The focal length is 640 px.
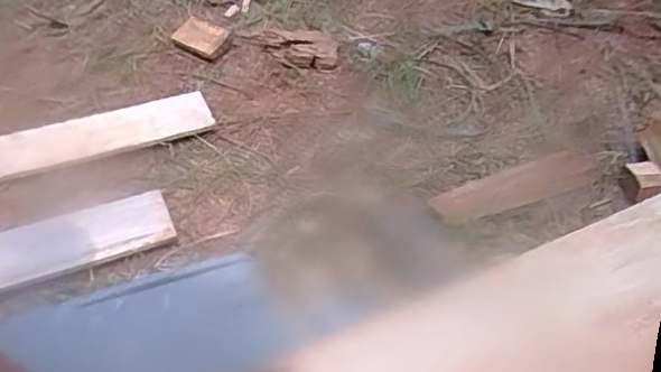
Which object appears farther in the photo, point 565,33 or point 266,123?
point 565,33

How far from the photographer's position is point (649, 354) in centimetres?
44.7

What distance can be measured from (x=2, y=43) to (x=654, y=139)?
3.220 feet

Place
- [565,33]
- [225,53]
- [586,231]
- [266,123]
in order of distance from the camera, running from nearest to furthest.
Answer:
[586,231]
[266,123]
[225,53]
[565,33]

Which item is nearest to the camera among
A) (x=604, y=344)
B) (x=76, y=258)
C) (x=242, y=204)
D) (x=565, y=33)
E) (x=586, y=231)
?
(x=604, y=344)

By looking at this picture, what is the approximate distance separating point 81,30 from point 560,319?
81.3cm

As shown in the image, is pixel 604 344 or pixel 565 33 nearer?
pixel 604 344

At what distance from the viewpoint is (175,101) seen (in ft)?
2.868

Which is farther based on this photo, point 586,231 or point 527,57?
point 527,57

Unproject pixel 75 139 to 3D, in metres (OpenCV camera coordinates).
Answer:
(-0.329, -0.060, 0.831)

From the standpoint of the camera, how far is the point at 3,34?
3.286 ft

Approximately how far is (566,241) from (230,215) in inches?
15.84

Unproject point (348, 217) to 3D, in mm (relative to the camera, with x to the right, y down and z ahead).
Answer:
(22, 39, 776)

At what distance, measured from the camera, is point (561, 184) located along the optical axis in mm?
842

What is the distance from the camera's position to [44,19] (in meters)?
1.027

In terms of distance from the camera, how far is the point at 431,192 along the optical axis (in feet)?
2.683

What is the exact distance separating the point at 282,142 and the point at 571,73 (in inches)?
19.61

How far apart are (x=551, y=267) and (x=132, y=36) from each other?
0.777 meters

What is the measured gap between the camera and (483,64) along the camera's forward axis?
1.038m

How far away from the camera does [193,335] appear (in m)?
0.434

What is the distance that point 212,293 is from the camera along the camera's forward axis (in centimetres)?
44.8

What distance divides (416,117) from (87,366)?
62.4cm

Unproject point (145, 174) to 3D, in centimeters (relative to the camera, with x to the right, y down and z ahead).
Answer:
(-23.4, -1.5, 81.0)
